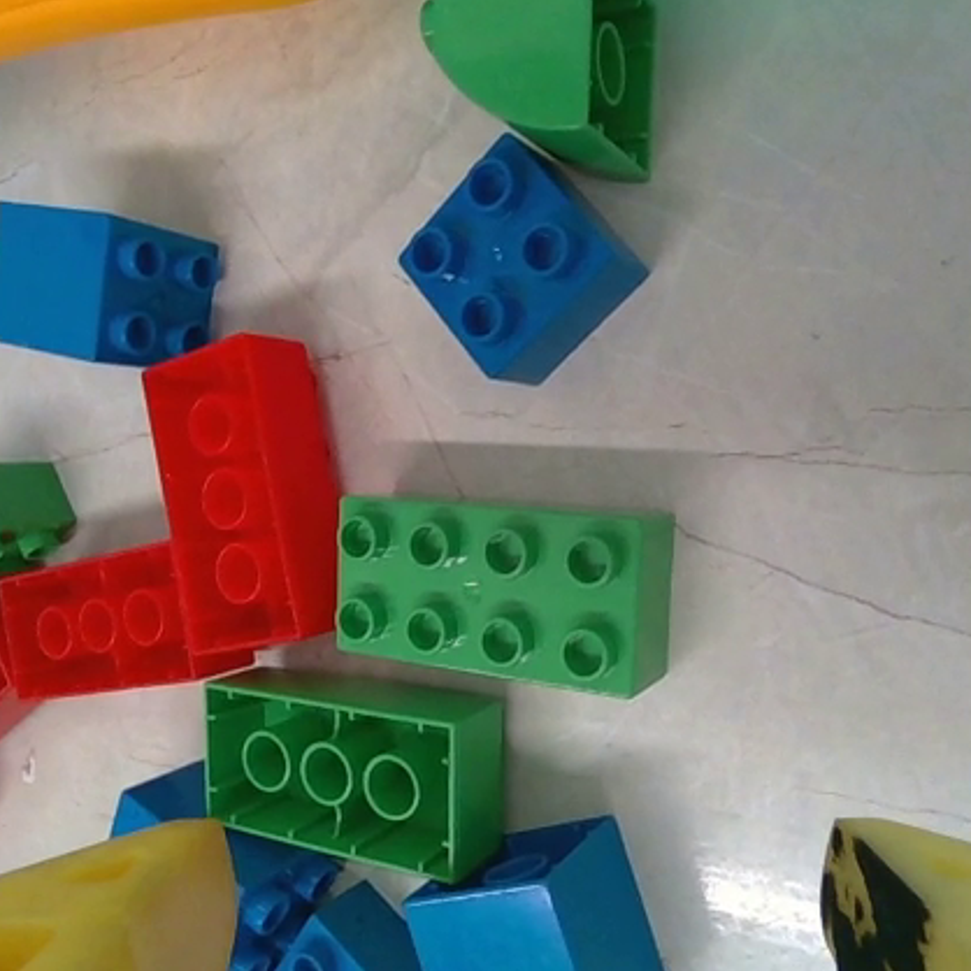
> If the image is read out row by row starting from the top, is the upturned green lego near (351, 772) reached after the red lego near (245, 491)?
[A] yes
[B] no
[A] yes
> Ranked by vertical place in the image, with rank 1 nearest the top edge, which of the red lego near (245, 491) or the upturned green lego near (351, 772) has the lower-numbered rank?
[A] the red lego
[B] the upturned green lego
[A] the red lego
> Suppose a half-photo thumbnail must exclude the red lego near (245, 491). Which half, right or left, should it show?
[A] left
[B] right
[B] right
> In this photo, which way should my eyes move to go from the green eight-stud lego near (502, 595) to the upturned green lego near (351, 772), left or right?
[A] right
[B] left
[B] left
> Is nudging the red lego near (245, 491) to the right in the camera frame the way to close the gap between it and the gripper?
[A] yes
[B] no
[A] yes
